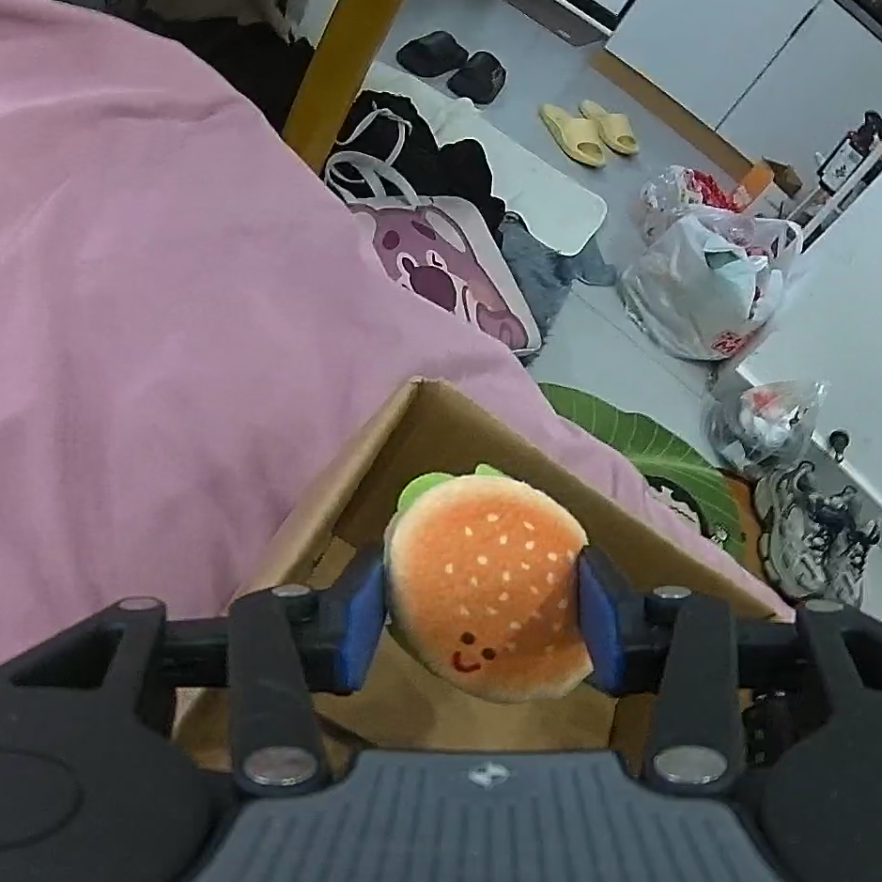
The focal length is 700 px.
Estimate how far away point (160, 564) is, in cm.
22.0
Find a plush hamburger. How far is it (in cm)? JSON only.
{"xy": [489, 581], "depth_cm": 13.6}
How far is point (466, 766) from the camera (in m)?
0.060
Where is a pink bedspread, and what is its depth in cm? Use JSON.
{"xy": [24, 286], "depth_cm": 24.8}
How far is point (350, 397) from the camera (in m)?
0.302
